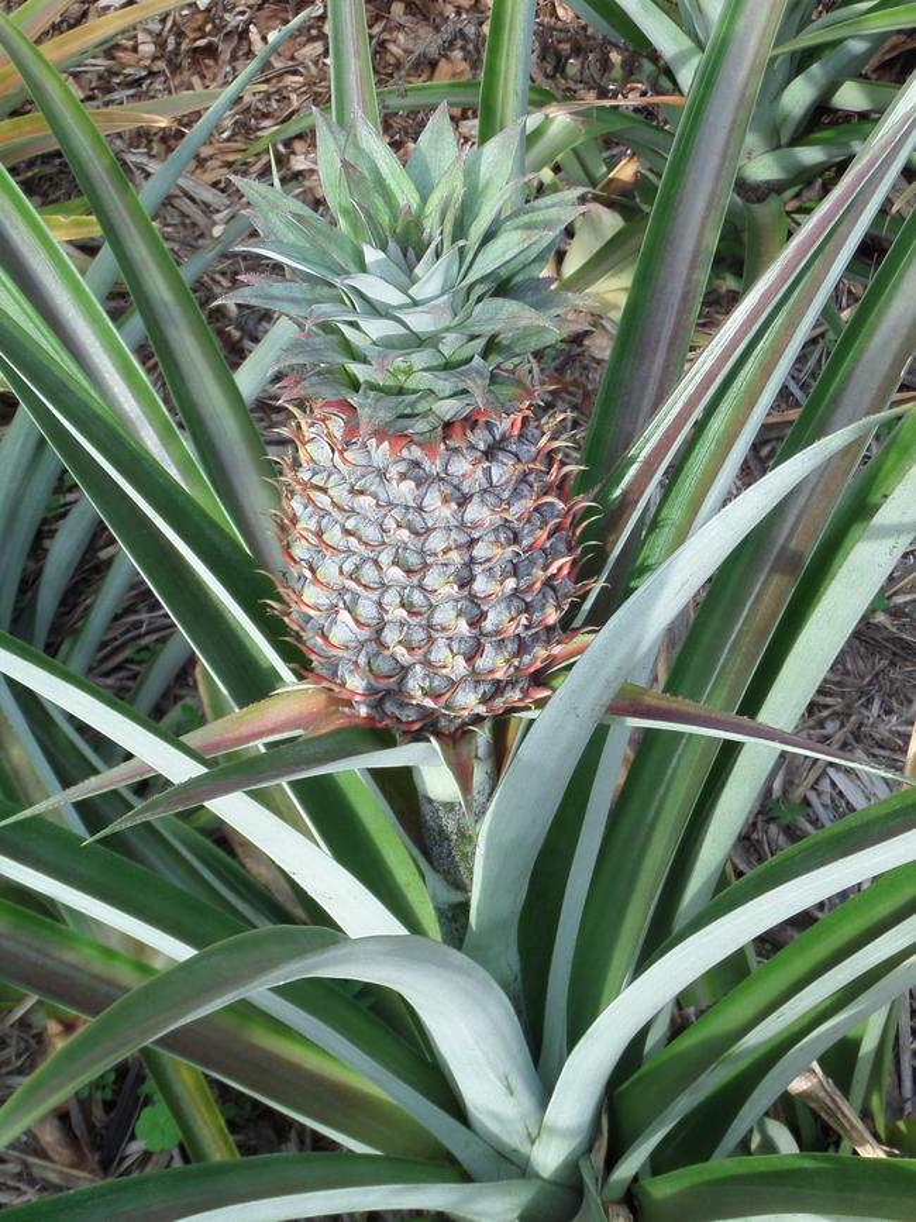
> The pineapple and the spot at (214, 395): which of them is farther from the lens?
spot at (214, 395)
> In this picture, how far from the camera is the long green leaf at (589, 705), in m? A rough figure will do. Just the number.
0.66
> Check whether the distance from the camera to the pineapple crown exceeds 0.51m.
Yep.
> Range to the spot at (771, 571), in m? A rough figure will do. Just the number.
0.83
